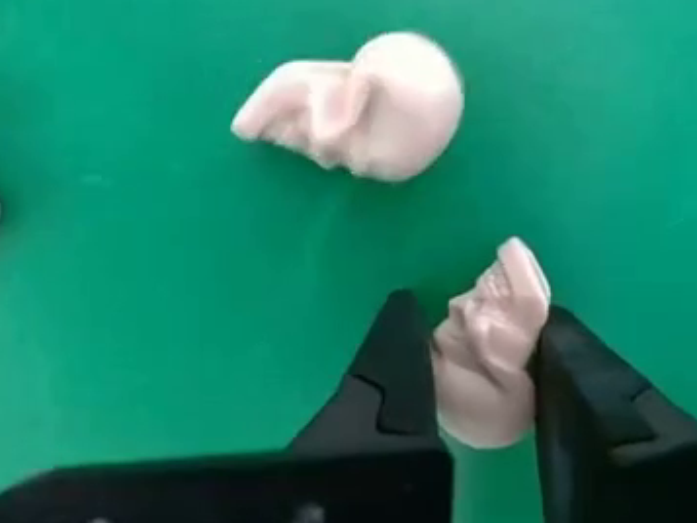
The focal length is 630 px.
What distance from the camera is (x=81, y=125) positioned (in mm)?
116

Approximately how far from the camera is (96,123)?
0.381 feet

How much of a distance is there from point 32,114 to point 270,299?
0.172 feet

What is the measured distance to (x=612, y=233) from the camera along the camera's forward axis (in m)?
0.116

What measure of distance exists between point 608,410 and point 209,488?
46mm

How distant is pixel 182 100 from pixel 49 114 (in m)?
0.023

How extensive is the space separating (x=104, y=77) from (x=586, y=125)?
86 millimetres

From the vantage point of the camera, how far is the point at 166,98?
0.114 m

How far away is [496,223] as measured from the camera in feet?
0.382

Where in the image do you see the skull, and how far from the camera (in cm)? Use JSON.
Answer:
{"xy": [360, 106], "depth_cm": 10.1}

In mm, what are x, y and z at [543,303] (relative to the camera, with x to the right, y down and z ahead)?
(31, 7, 100)

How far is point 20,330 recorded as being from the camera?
12.5 centimetres

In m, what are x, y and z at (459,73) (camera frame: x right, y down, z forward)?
(0.020, -0.034, 0.111)

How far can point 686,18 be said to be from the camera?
107 millimetres

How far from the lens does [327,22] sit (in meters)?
0.110
